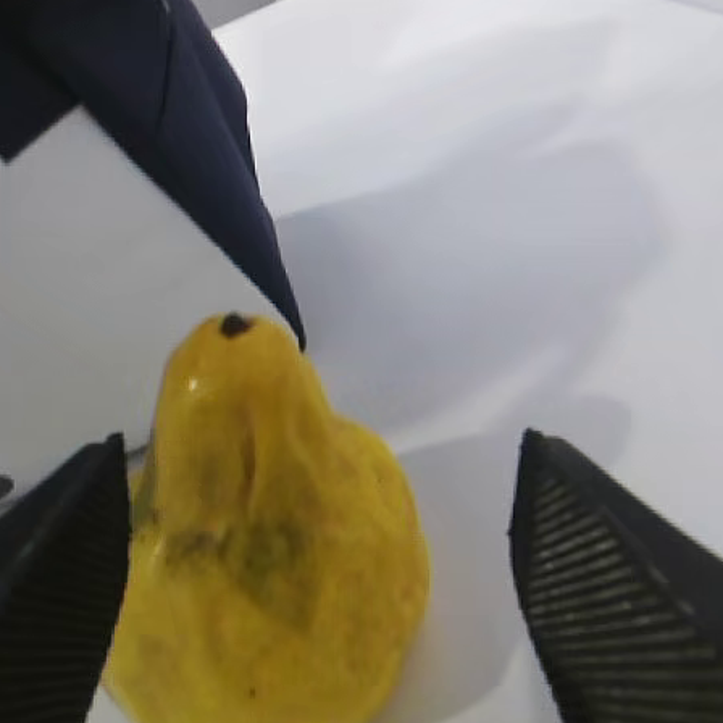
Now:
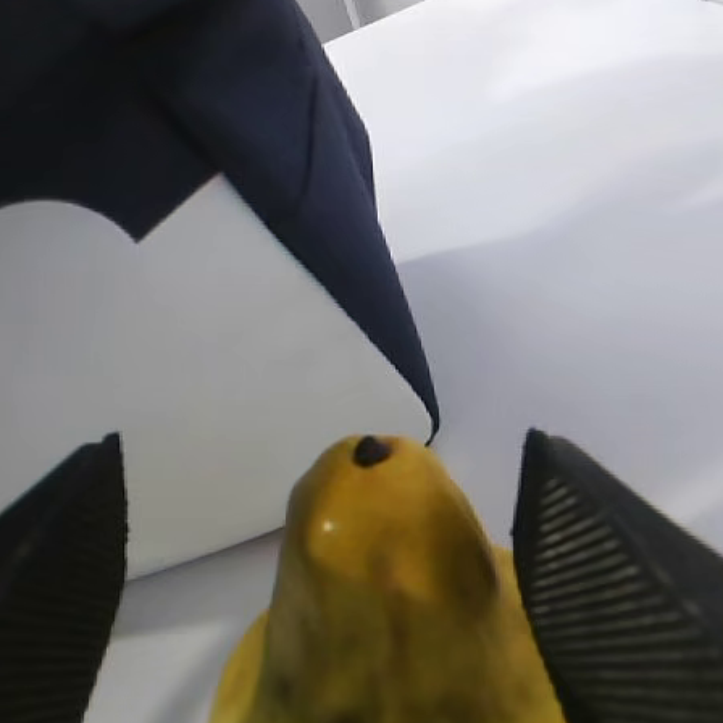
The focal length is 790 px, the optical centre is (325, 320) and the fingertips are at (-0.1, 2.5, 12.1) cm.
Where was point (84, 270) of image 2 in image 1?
out of view
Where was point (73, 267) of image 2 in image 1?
out of view
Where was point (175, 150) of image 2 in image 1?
[37, 83]
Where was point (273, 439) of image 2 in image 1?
[143, 347]
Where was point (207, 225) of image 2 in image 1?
[72, 150]
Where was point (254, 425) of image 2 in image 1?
[124, 334]
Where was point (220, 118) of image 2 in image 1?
[77, 56]
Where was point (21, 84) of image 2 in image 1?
out of view
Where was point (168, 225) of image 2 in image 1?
[35, 149]
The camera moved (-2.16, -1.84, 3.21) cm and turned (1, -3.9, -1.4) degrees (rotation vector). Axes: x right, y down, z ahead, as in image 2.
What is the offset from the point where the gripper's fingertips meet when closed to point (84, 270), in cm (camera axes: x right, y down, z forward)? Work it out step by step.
Same point in image 1: out of view, so can't triangulate
Depth ~ 14.6 cm
Right of the camera = (x - centre x) * depth / focal length = (84 - 325) * 14.6 / 790 = -4.5 cm
Down from the camera = (y - centre y) * depth / focal length = (270 - 320) * 14.6 / 790 = -0.9 cm
From the fingertips = (right, down, depth) - fingertips = (-4.5, -0.9, 14.6) - (-0.1, 2.5, 12.1) = (-4.4, -3.4, 2.5) cm
Would the fingertips close on that exact spot? no
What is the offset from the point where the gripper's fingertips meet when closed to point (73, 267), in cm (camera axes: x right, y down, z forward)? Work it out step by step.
Same point in image 1: out of view, so can't triangulate
Depth ~ 14.5 cm
Right of the camera = (x - centre x) * depth / focal length = (73 - 325) * 14.5 / 790 = -4.6 cm
Down from the camera = (y - centre y) * depth / focal length = (267 - 320) * 14.5 / 790 = -1.0 cm
From the fingertips = (right, down, depth) - fingertips = (-4.6, -1.0, 14.5) - (-0.1, 2.5, 12.1) = (-4.5, -3.5, 2.4) cm
Would the fingertips close on that exact spot? no
